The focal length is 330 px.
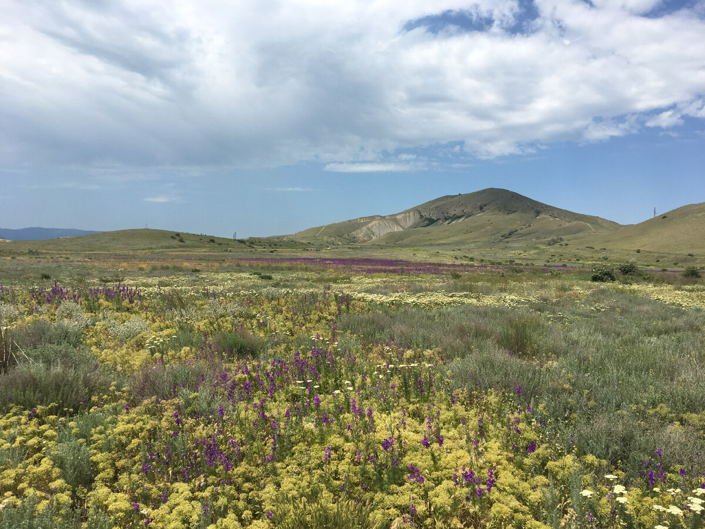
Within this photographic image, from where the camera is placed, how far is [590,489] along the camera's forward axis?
115 inches

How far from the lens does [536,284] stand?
20.1m

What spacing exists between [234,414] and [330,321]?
5.47m

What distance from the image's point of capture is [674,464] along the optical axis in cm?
324

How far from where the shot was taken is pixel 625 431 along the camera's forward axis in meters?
3.64

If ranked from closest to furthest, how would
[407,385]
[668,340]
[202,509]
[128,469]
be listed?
1. [202,509]
2. [128,469]
3. [407,385]
4. [668,340]

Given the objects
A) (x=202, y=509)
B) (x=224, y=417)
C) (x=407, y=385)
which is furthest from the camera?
(x=407, y=385)

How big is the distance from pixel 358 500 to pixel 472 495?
1017mm

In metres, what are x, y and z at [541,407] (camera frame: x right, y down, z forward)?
(2.37, 1.79, 4.18)

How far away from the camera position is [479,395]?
4.80 meters

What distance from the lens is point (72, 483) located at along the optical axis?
3043mm

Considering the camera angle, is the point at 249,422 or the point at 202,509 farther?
the point at 249,422

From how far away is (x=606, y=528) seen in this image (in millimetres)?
2664

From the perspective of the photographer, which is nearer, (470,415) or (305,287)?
(470,415)

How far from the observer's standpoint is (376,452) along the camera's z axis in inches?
138

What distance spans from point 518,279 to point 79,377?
79.7 feet

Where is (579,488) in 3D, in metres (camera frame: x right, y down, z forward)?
(1.91, 1.88, 2.81)

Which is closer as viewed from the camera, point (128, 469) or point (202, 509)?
point (202, 509)

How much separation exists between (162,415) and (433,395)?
3.61 metres

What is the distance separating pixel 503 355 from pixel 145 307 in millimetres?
10434

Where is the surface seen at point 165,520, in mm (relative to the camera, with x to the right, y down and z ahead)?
(-1496, 2045, 2674)

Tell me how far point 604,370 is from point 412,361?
319cm

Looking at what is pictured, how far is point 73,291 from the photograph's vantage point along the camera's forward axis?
12.5 metres
